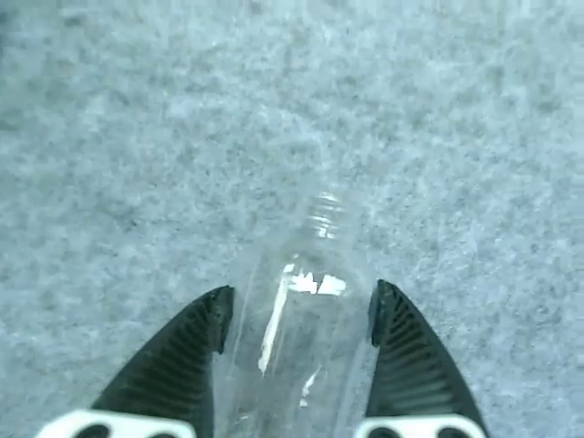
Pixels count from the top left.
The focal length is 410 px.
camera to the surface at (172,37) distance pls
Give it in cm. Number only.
11.7
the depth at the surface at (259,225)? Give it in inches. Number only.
5.2
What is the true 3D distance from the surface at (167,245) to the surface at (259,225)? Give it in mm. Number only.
29
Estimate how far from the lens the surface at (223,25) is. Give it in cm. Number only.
11.8
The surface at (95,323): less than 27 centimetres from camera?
Yes
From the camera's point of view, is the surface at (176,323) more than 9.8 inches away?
No
